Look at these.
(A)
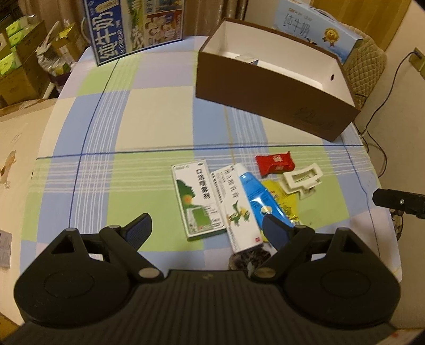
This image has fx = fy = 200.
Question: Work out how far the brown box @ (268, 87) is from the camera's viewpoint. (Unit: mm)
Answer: 341 mm

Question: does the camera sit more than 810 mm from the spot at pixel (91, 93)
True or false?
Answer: False

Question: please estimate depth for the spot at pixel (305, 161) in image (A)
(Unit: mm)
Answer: 371 mm

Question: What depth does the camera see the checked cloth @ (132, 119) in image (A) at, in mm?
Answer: 375 mm

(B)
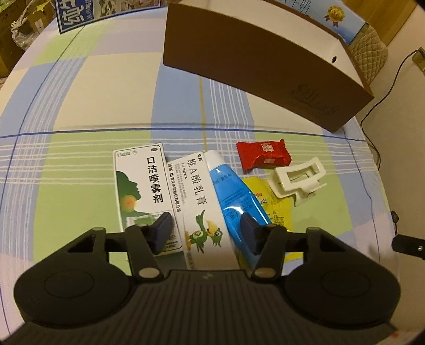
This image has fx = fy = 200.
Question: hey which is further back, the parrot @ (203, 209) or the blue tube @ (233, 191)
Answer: The blue tube

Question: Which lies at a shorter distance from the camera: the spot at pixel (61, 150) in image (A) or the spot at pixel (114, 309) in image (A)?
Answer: The spot at pixel (114, 309) in image (A)

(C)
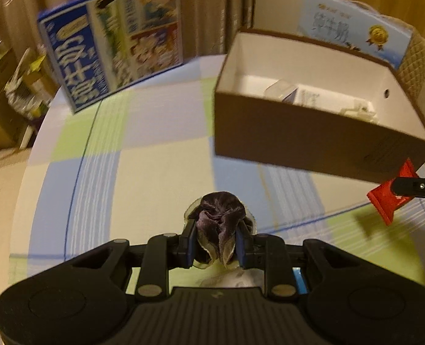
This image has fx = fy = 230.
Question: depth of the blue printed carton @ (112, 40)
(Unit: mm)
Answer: 353 mm

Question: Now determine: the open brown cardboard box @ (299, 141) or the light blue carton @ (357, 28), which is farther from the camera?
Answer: The light blue carton

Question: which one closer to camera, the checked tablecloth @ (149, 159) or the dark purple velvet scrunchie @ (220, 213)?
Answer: The dark purple velvet scrunchie

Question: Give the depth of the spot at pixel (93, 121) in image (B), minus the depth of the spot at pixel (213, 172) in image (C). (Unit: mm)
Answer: -101 mm

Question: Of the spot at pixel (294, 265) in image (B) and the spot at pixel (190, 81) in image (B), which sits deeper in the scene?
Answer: The spot at pixel (190, 81) in image (B)

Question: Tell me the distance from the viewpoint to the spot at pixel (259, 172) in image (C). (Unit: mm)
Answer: 332 mm

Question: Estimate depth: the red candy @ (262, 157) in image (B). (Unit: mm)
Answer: 235 mm

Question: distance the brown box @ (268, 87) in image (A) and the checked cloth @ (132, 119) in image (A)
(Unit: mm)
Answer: 275 mm

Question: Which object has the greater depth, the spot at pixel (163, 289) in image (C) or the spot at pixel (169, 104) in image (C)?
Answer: The spot at pixel (169, 104) in image (C)

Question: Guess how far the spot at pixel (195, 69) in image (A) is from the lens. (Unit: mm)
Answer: 471 mm

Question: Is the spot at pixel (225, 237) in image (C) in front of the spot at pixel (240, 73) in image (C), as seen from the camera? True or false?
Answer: True

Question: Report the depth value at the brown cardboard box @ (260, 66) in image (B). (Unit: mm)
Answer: 259 mm

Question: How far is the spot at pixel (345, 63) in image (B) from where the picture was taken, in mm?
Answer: 308 mm

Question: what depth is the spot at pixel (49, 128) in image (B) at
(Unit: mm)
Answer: 211 mm

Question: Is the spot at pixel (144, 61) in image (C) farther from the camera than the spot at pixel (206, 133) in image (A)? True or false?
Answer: True

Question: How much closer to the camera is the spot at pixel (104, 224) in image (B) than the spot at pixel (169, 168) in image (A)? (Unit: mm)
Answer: 148 mm

